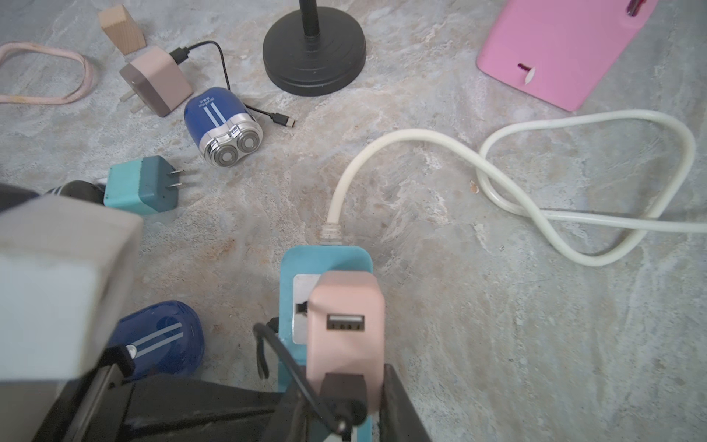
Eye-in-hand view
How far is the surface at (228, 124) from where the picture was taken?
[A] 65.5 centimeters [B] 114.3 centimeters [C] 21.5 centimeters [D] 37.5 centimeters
C
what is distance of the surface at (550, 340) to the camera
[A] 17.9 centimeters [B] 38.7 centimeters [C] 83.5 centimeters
A
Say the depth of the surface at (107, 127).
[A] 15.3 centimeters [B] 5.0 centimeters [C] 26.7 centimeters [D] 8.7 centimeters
C
